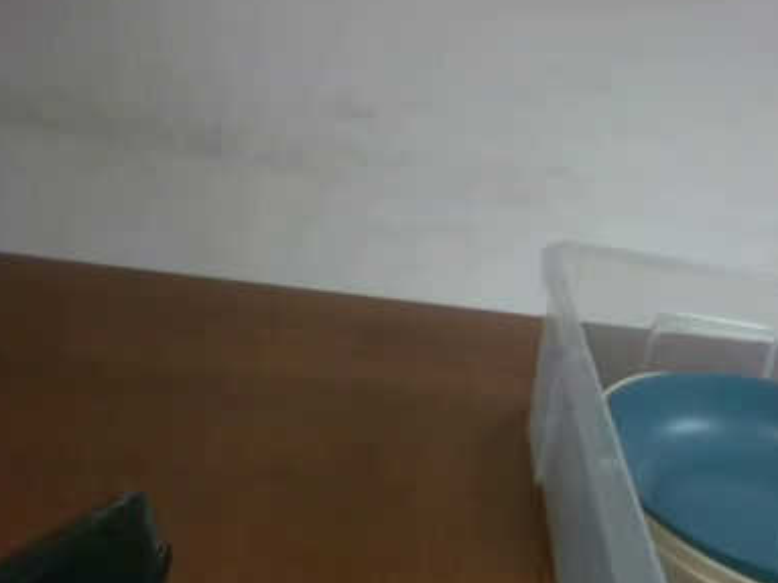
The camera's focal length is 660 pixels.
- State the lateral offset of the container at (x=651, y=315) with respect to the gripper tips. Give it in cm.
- right 12.0 cm
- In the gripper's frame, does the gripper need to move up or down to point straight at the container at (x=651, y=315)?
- down
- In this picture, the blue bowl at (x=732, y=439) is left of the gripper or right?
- right
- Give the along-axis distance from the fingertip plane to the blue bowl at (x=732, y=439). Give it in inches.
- 11.4 in
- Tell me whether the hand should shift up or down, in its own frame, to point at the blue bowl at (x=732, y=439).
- down
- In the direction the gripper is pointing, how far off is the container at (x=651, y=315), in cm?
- 35.3 cm
